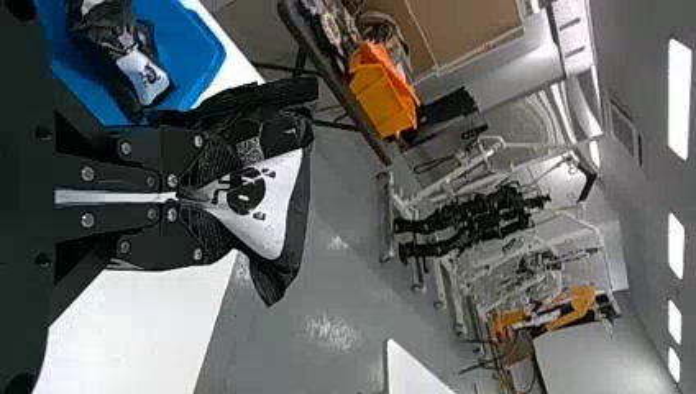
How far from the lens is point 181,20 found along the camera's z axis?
0.52 m

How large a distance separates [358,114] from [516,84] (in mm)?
3933

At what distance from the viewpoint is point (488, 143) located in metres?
3.51

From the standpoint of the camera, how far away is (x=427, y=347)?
3.17m

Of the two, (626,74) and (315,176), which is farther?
(626,74)

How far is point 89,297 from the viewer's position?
341 mm

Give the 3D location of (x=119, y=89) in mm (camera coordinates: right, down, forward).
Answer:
(-278, -126, 419)

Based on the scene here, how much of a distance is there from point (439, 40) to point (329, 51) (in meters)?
2.42

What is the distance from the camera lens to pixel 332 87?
4.232 feet

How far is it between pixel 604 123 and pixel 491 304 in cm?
294.8

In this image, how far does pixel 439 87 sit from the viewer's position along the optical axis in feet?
16.28

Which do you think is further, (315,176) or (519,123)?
(519,123)

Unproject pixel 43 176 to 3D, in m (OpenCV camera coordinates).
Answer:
(-0.078, -0.005, 0.089)

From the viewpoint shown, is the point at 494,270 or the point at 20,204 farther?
the point at 494,270

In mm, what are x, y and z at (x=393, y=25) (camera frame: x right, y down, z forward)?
(333, -1433, 2991)

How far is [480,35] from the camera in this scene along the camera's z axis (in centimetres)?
332.8

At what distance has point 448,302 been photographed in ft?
13.69

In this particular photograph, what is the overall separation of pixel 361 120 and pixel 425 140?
371.1 cm

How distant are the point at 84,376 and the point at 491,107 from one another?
4963 mm

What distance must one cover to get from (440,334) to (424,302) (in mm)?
428

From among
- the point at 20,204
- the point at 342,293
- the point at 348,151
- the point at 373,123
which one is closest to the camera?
the point at 20,204

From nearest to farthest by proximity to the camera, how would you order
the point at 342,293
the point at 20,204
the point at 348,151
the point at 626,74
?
the point at 20,204 → the point at 342,293 → the point at 348,151 → the point at 626,74

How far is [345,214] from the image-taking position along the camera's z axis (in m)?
2.68
